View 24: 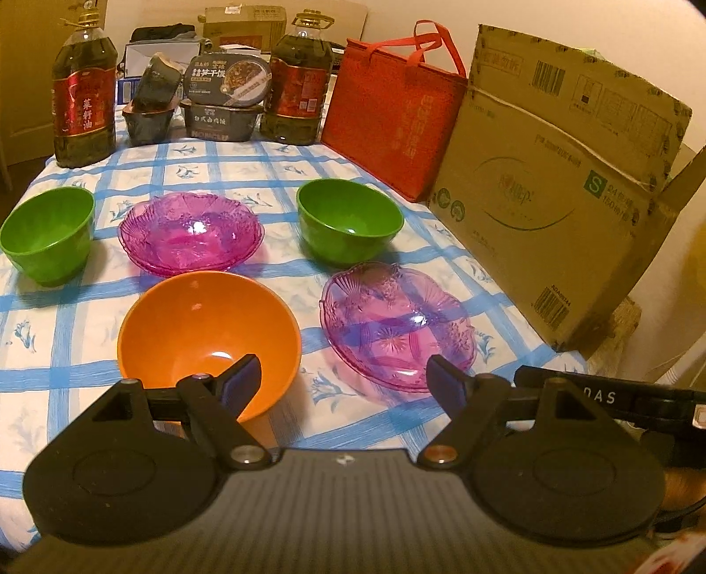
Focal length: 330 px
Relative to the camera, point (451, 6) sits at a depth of 1161 mm.
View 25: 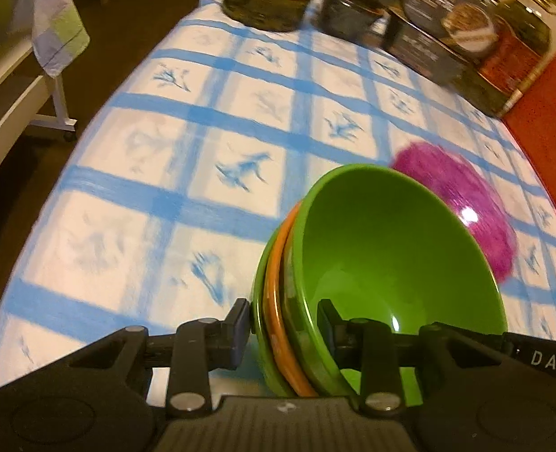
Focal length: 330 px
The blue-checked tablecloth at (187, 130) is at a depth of 326 mm.
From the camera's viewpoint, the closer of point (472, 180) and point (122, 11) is point (472, 180).
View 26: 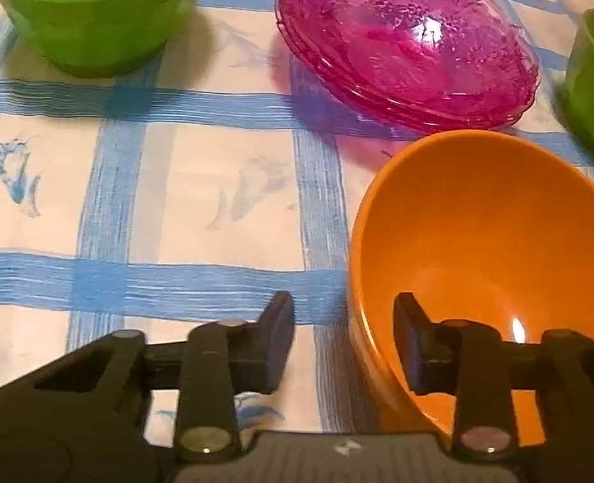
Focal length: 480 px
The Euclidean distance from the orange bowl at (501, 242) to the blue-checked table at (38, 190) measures 236 mm.
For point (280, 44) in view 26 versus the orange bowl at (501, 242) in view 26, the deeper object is point (280, 44) in view 26.
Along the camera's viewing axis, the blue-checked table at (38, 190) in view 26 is 225 mm out.
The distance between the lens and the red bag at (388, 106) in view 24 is 618 mm.
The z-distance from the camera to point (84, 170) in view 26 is 237 mm.
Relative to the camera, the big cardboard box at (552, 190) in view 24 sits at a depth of 395 mm.
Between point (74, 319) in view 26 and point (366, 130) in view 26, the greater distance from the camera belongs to point (366, 130) in view 26.
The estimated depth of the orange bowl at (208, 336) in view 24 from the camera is 300 mm.
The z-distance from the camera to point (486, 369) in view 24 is 376 mm.
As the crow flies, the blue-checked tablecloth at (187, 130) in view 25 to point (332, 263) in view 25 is 215 mm.
